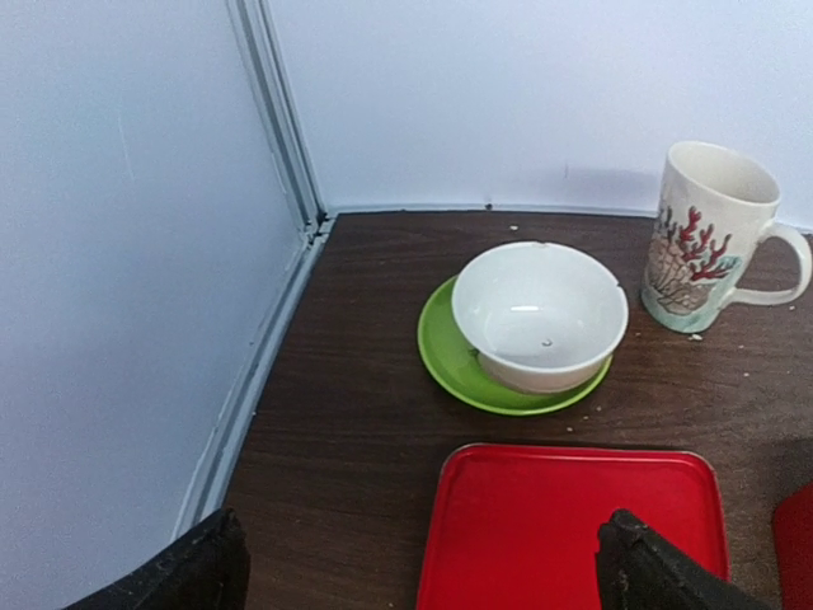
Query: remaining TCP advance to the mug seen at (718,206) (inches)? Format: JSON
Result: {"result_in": 6.8}
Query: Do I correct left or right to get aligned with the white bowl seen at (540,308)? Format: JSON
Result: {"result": "right"}
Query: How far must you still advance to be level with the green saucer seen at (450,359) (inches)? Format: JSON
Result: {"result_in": 8.3}
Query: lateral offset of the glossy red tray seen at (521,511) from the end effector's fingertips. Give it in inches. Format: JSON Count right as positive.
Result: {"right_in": 2.5}
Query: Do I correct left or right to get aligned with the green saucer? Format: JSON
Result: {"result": "right"}
